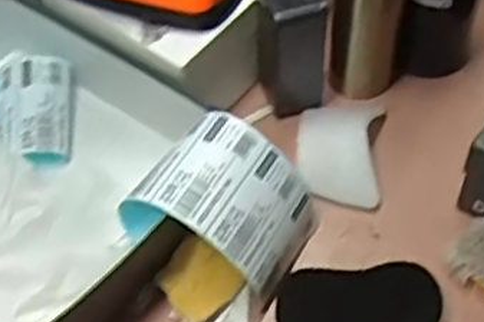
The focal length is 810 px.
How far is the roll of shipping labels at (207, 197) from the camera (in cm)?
67.5
